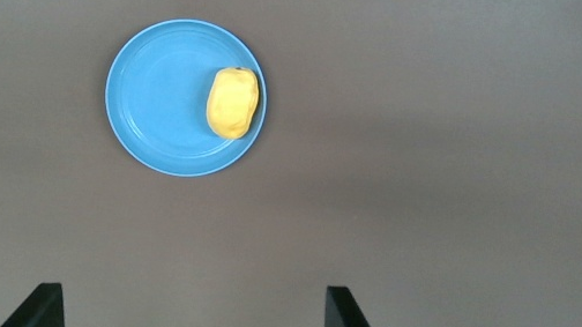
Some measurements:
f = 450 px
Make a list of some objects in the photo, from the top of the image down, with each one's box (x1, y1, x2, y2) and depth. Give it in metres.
blue plate: [105, 20, 267, 177]; 0.570 m
yellow potato: [207, 67, 259, 139]; 0.537 m

